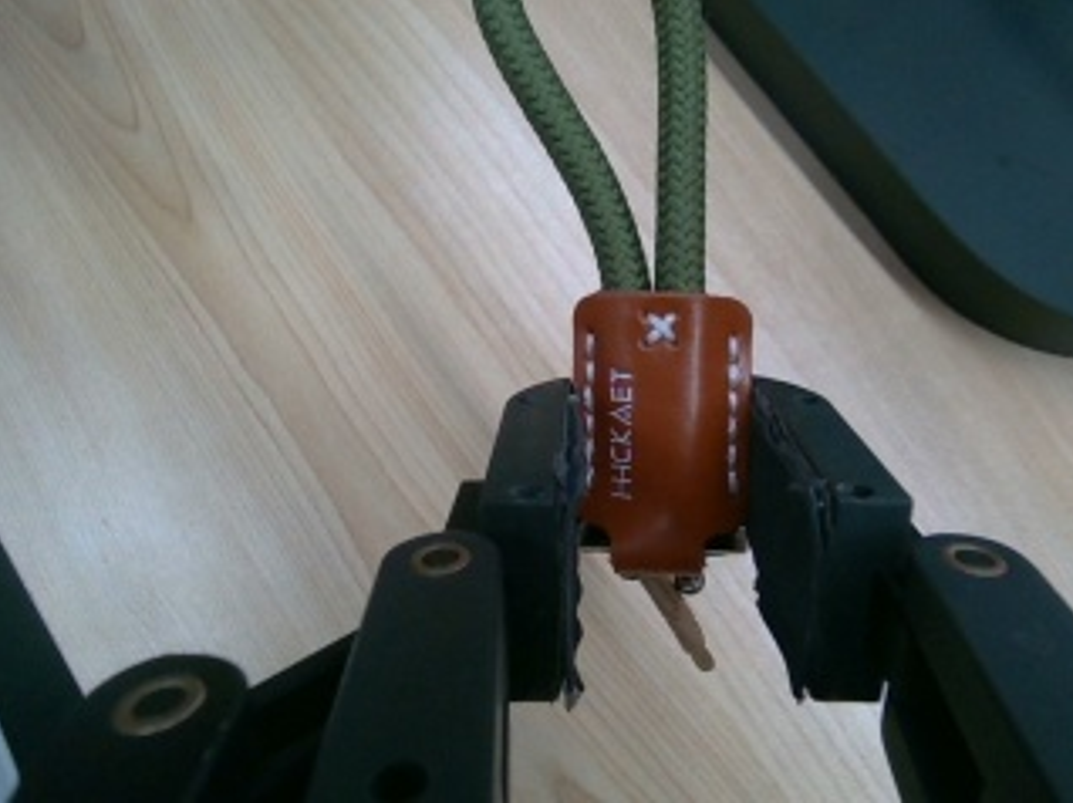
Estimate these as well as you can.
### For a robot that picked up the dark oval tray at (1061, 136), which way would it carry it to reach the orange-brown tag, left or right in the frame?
left

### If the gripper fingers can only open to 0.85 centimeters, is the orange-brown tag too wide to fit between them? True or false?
True.

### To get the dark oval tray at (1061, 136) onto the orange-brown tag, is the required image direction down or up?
down

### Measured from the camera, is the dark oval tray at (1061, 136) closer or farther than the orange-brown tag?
farther

